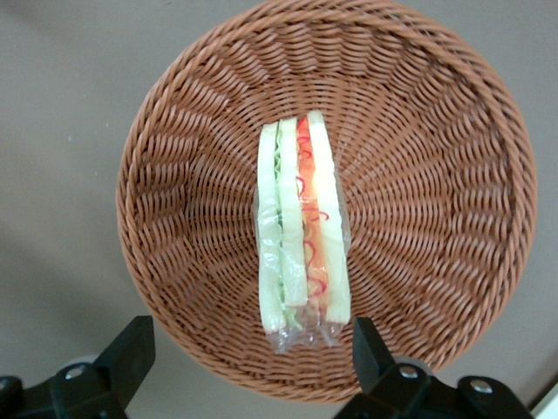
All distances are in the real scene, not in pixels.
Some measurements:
**Question:** need distance the spot at (35,325) to the spot at (397,381)
Don't use digits.
**Answer:** Three hundred sixty-one millimetres.

**Question:** need distance the spot at (300,377) to the spot at (185,86)
Don't use digits.
**Answer:** Two hundred thirty-eight millimetres.

**Question:** need distance the spot at (330,28) to the spot at (457,57)
Don't use digits.
**Answer:** Eighty-two millimetres.

